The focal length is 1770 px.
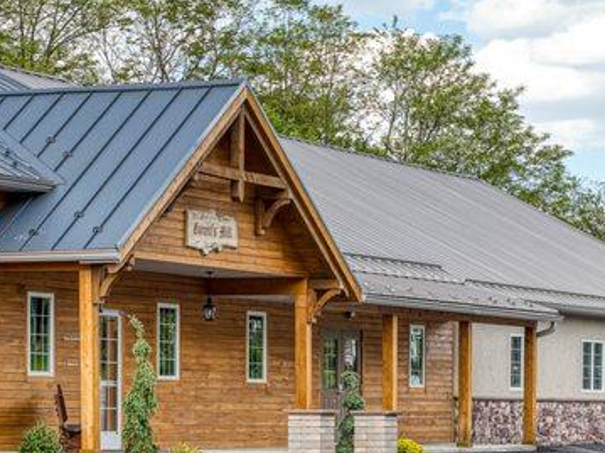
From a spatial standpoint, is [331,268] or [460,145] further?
[460,145]

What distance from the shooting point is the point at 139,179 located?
2301cm

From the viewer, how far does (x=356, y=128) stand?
61187mm

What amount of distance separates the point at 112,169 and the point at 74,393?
11.6 feet

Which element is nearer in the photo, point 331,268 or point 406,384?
point 331,268

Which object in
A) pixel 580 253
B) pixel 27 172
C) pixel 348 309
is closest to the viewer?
pixel 27 172

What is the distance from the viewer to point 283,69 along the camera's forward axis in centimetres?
5826

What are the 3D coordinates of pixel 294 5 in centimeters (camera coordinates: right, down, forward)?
(-28, -736, 5906)

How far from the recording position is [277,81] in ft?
191

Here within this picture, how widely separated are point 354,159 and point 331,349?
10.8 metres

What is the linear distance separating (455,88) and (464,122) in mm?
1270

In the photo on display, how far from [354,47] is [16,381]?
38.9m

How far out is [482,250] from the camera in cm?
3896

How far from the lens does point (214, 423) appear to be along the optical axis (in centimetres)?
2858

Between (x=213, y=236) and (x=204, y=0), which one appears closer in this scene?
(x=213, y=236)

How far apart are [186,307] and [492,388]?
10.2m

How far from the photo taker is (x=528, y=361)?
3445 cm

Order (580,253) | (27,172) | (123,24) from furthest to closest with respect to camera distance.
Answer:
(123,24) → (580,253) → (27,172)

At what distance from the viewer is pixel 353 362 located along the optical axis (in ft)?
108

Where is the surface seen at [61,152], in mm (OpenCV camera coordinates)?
(-3330, -1024, 24521)

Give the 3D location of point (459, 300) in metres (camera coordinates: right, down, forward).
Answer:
(2.78, 1.31, 31.28)

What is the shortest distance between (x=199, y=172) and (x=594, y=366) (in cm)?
1841

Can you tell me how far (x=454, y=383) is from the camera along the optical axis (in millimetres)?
35221
